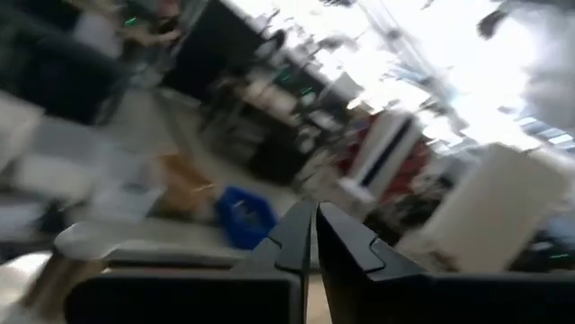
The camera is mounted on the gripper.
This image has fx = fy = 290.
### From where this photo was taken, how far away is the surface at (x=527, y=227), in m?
0.533 meters

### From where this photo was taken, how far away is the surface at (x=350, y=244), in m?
0.070 meters

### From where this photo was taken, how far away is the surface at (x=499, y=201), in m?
0.548 meters

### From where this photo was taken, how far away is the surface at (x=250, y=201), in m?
2.489 meters

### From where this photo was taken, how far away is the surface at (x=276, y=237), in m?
0.074 meters

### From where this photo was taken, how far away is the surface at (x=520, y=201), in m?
0.532 meters

